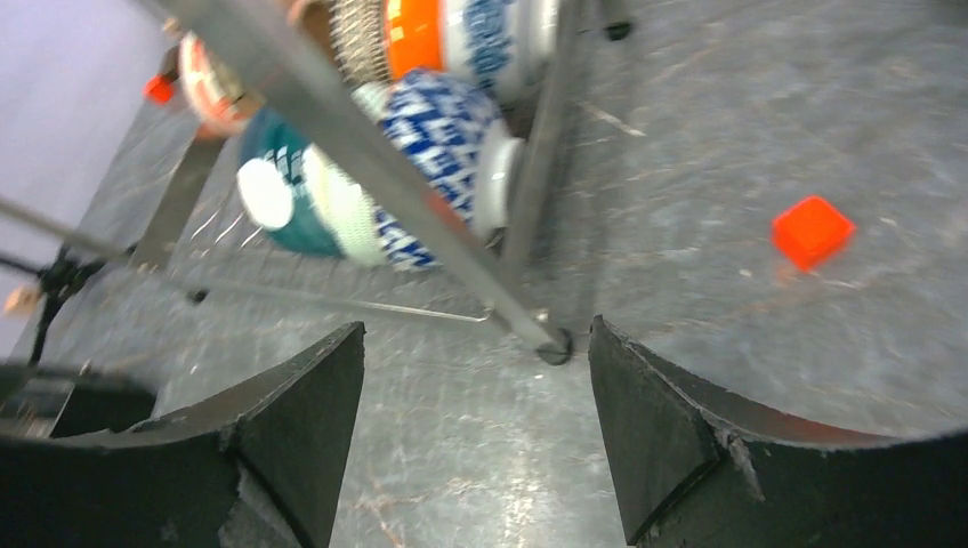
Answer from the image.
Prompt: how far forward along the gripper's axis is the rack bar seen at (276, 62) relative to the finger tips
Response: around 2.2cm

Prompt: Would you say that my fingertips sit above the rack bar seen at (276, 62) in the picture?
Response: no

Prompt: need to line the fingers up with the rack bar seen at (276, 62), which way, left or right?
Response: left

